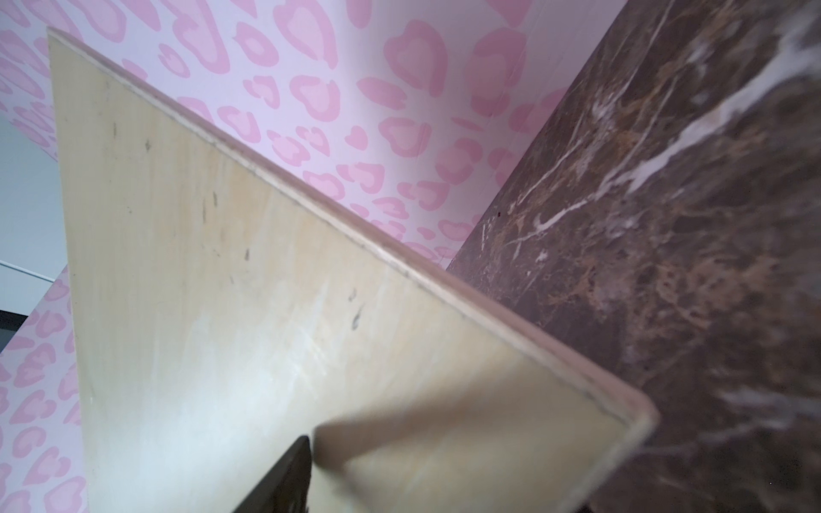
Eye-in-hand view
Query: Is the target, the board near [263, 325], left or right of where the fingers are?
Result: The answer is left.
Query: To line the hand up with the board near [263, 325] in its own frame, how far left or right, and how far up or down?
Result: It's 53mm left and 26mm up in the gripper's frame.
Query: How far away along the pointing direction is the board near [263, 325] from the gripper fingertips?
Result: 14mm forward.
